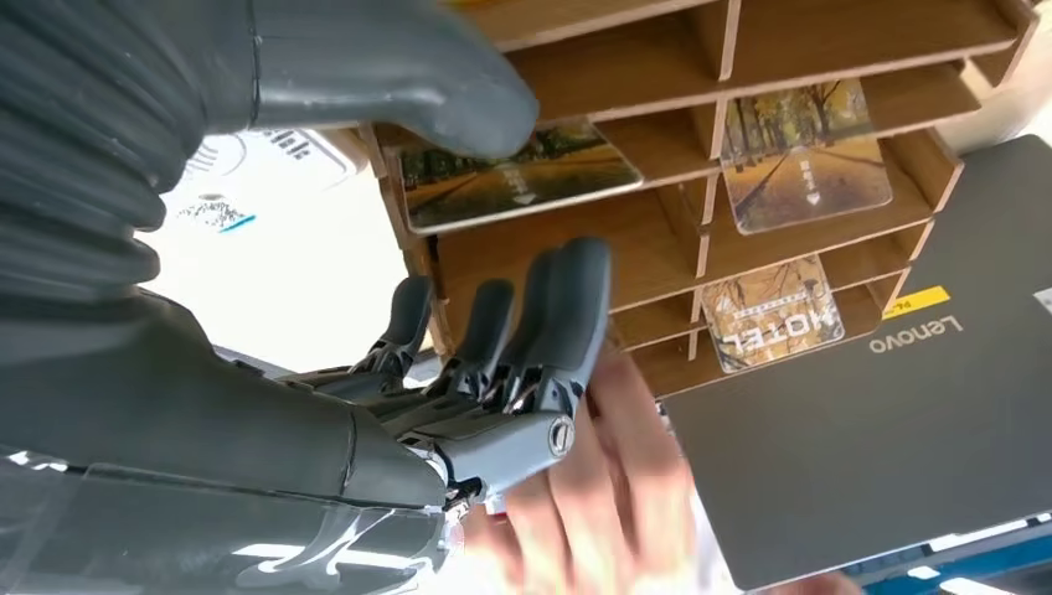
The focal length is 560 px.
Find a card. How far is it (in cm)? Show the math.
Location: (772, 315)
Edges: (709, 332), (833, 296)
Size in pixels = sqrt((833 - 709)^2 + (332 - 296)^2) = 129 px
Physical size ≈ 5.7 cm
Distance from the camera = focal length * physical size / size in pixels = 560 * 5.7 / 129 = 24.7 cm
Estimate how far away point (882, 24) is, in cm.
16.9
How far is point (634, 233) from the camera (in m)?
0.24
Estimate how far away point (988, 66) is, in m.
0.18
